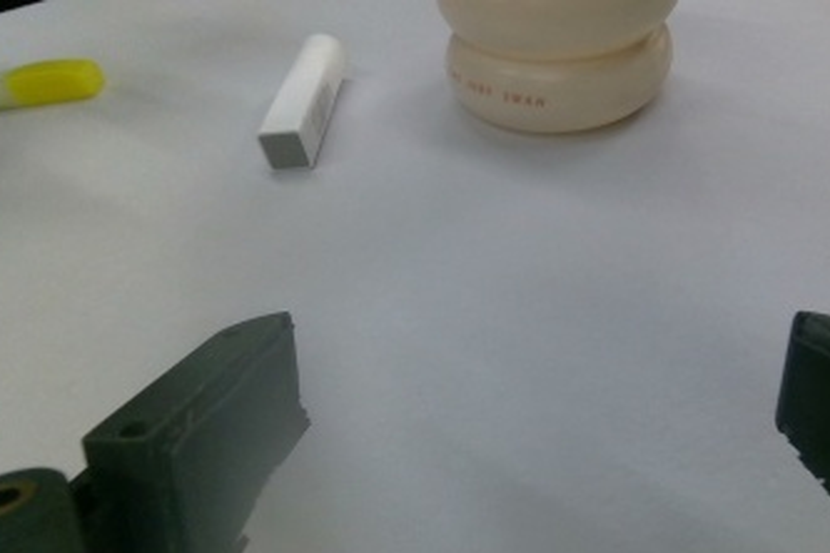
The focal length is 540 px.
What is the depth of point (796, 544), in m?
0.12
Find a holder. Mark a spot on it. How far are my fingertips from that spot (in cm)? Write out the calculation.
Where the fingertips would meet: at (532, 329), depth ≈ 11.2 cm
Holder: at (559, 63), depth ≈ 21.0 cm
Ahead = object depth − fingertip depth = 21.0 − 11.2 = 9.8 cm
Right of the fingertips ≈ 1.8 cm
Down from the fingertips ≈ -9.8 cm
Total distance = √(ahead² + right² + down²) = √(9.8² + 1.8² + (-9.8)²) = 14.0 cm
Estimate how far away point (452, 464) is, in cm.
13.7
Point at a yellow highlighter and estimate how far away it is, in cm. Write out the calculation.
Location: (31, 83)
Opposite edges: (29, 65), (35, 107)
Size in the image = √((35 − 29)² + (107 − 65)²) = 42 px
Real size ≈ 2.2 cm
Depth = focal length × real size / size in the image = 540 × 2.2 / 42 = 28.3 cm
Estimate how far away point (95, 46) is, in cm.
35.8
